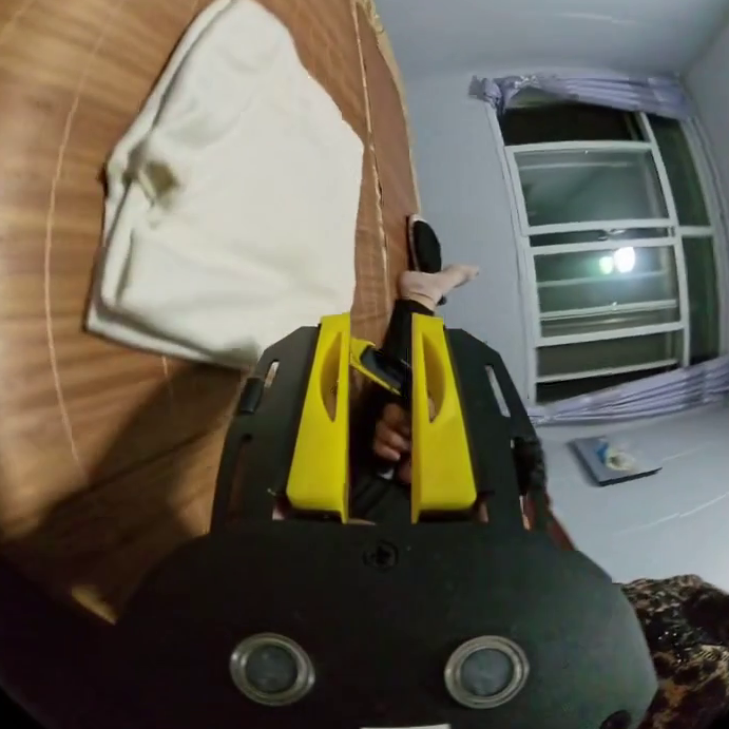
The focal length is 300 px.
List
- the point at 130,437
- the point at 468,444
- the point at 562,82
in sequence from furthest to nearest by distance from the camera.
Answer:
the point at 562,82 > the point at 130,437 > the point at 468,444

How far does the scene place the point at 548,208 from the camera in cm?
191.6

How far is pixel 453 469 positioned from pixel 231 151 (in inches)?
10.01

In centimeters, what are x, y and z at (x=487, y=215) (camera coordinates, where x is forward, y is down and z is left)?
(199.4, -113.4, -95.8)

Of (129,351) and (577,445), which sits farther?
(577,445)

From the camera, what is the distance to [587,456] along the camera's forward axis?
1750mm

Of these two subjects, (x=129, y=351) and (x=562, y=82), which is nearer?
(x=129, y=351)

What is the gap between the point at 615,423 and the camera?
196.4 cm

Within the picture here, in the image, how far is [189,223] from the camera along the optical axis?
16.2 centimetres

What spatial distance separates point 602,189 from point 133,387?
9.934 feet

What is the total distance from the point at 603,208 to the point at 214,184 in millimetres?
2867

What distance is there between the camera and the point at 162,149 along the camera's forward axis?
13.0cm

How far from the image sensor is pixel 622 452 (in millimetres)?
1638

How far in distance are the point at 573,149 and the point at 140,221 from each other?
2.965 metres

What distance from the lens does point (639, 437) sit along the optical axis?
172.0 centimetres

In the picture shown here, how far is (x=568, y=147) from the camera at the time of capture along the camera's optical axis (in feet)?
5.522

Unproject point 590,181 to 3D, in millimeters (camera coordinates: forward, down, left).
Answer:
(1741, -1477, -1907)

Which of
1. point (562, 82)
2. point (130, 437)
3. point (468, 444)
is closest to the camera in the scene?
point (468, 444)

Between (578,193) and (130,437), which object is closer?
(130,437)

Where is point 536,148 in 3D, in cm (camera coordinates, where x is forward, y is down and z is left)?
(177.6, -174.6, -142.2)

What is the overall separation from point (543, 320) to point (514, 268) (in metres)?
0.502

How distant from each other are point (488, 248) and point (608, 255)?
3.542ft

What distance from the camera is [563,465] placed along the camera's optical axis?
177.4cm
